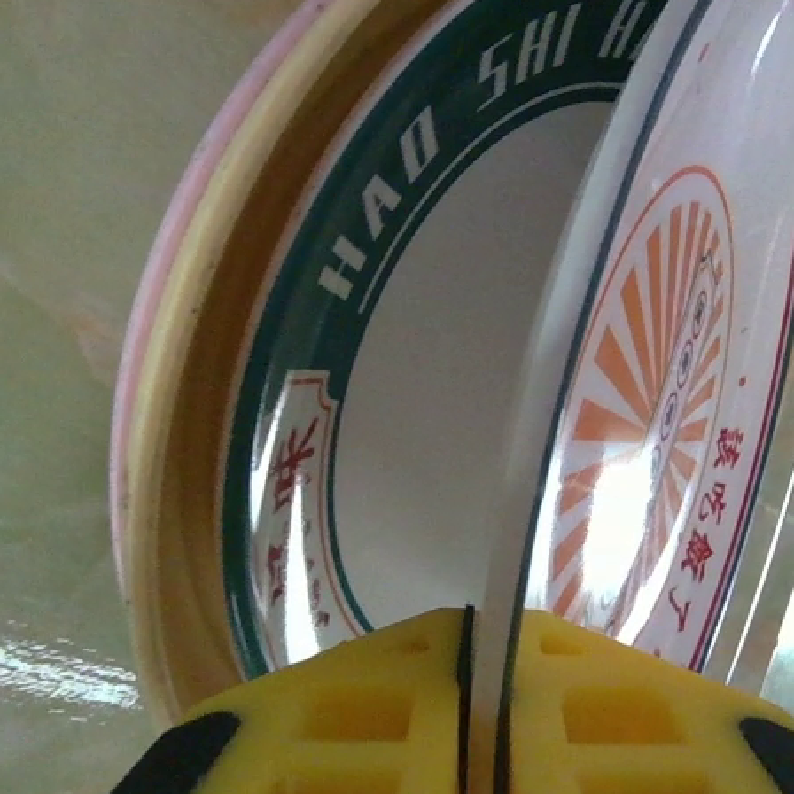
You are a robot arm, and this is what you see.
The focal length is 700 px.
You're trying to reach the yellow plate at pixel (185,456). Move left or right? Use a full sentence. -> To reach the yellow plate at pixel (185,456), the hand has to go left.
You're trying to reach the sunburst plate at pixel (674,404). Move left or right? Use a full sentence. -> To reach the sunburst plate at pixel (674,404), the hand has to go right.
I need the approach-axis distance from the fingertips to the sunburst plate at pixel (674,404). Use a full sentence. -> The along-axis distance from the fingertips to the sunburst plate at pixel (674,404) works out to 7.2cm.
